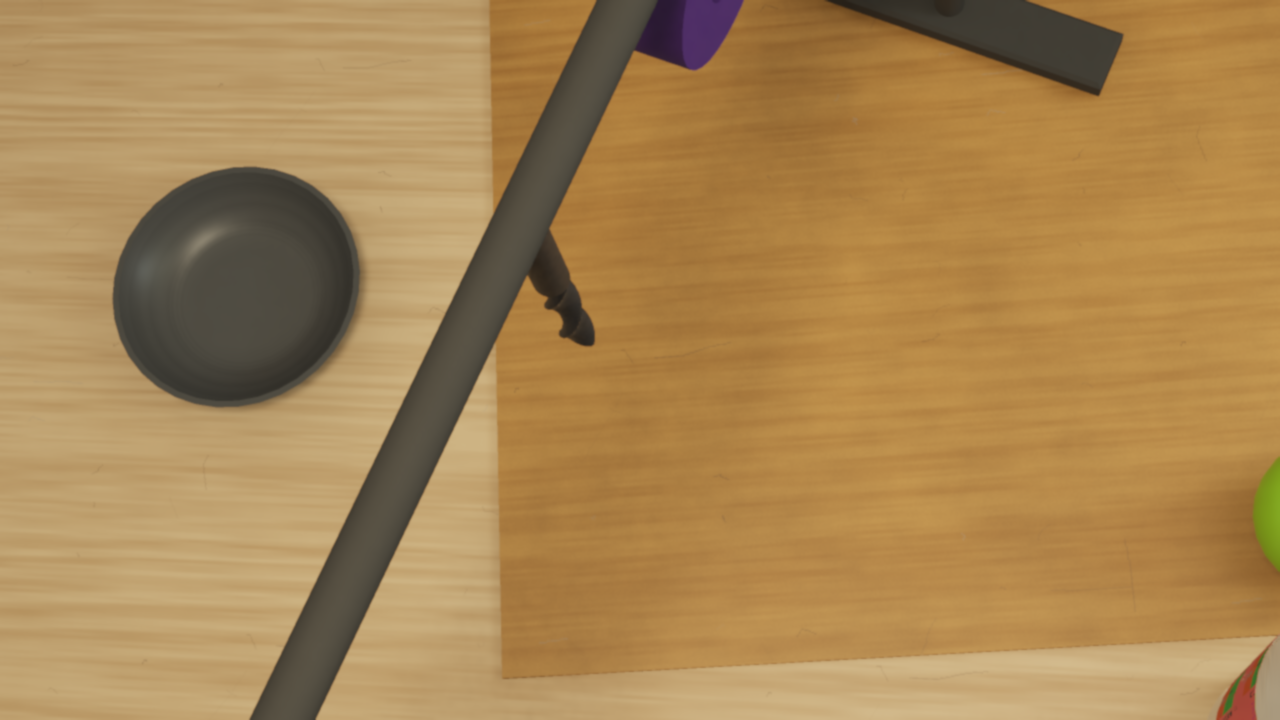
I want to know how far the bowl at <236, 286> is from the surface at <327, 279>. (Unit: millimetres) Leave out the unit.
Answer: 45
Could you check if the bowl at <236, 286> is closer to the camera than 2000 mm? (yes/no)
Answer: Yes
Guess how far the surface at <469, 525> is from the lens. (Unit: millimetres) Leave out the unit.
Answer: 986
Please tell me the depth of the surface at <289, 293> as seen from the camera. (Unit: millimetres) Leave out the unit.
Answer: 1024
